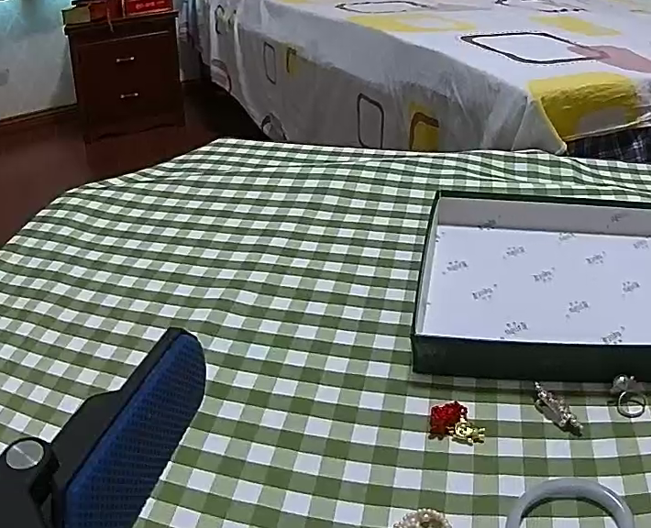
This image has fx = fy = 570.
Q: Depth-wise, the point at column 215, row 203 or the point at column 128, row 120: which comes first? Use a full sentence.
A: Of the point at column 215, row 203 and the point at column 128, row 120, nearest the camera position is the point at column 215, row 203.
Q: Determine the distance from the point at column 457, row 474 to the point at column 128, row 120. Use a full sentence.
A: Between the point at column 457, row 474 and the point at column 128, row 120, the distance is 2185 millimeters.
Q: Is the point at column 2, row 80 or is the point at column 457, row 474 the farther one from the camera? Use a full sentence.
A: Seen from the camera, of the point at column 2, row 80 and the point at column 457, row 474 the further one is the point at column 2, row 80.
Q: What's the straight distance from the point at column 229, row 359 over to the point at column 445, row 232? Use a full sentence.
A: Measured point to point, the point at column 229, row 359 and the point at column 445, row 232 are 240 millimeters apart.
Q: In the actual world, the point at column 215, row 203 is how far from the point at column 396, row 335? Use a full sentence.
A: The straight-line distance between the point at column 215, row 203 and the point at column 396, row 335 is 276 millimeters.
